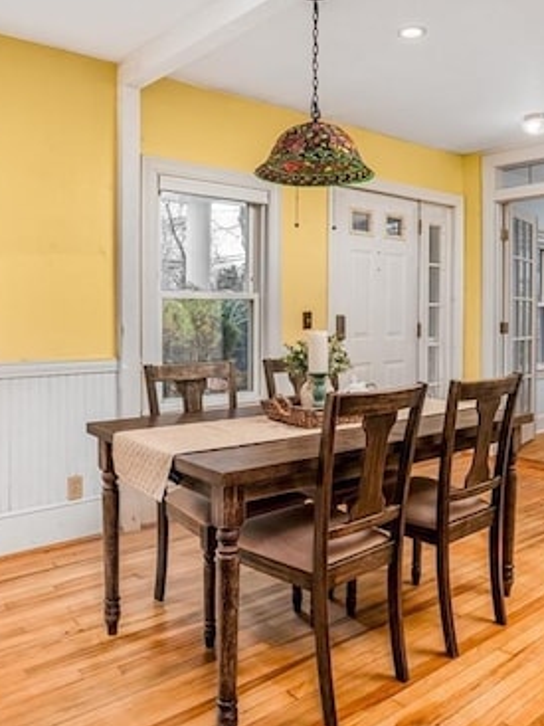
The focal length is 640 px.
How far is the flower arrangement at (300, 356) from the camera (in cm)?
265.0
